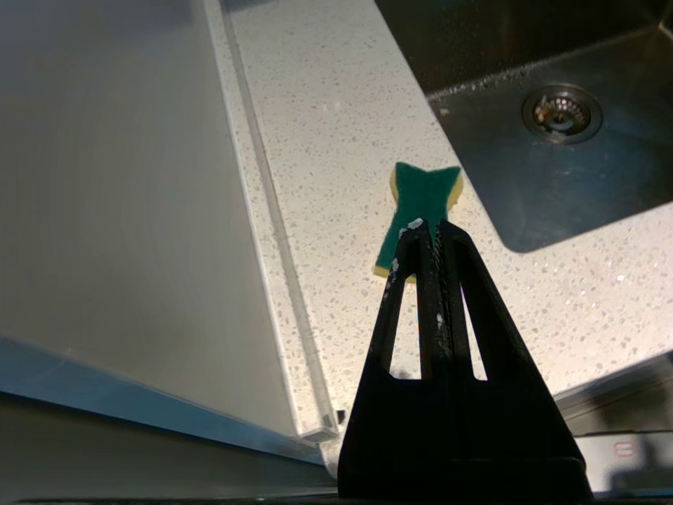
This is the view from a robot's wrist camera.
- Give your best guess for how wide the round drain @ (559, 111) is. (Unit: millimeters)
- I'd estimate 118 millimeters.
